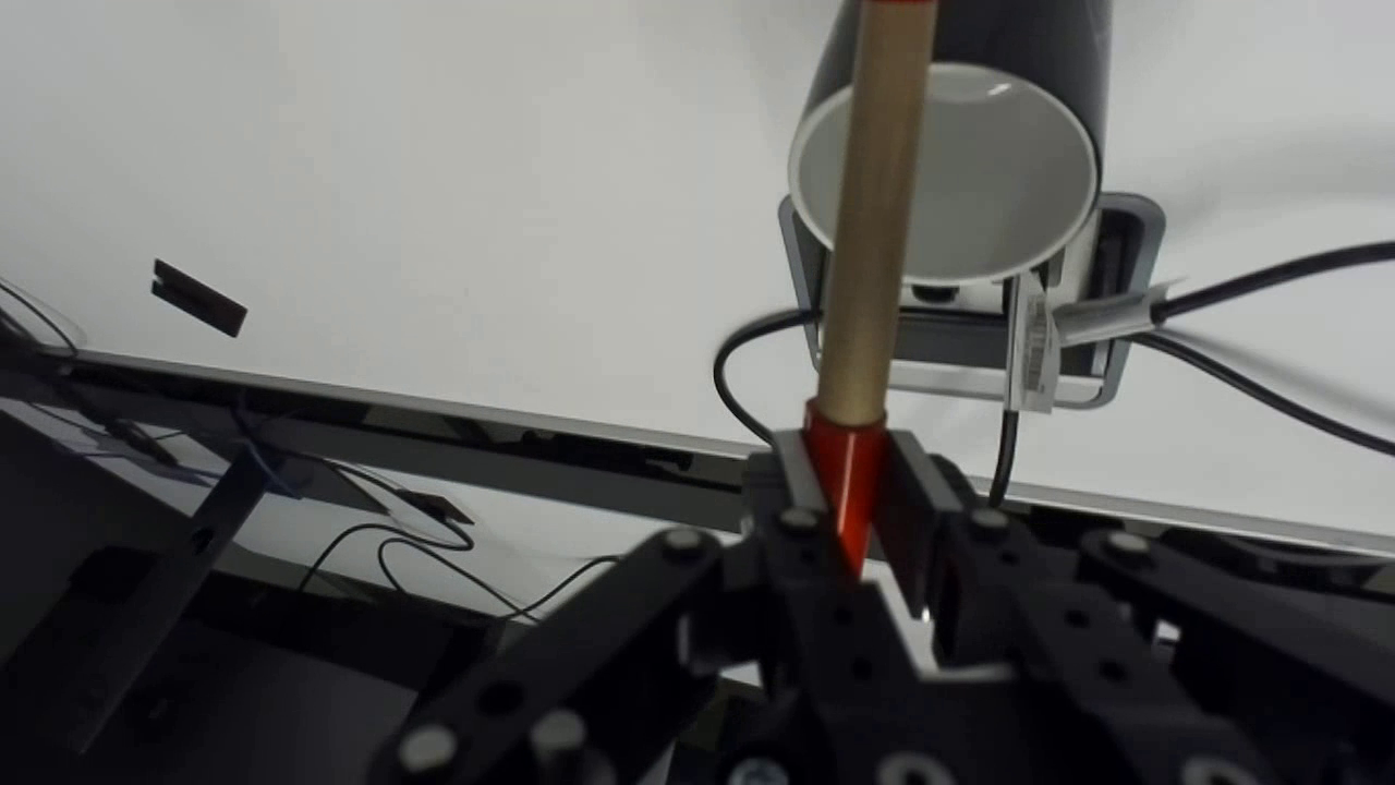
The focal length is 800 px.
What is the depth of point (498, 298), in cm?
53.7
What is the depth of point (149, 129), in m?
0.49
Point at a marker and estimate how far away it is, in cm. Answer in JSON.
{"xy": [873, 208], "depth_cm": 13.7}
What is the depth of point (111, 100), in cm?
47.8
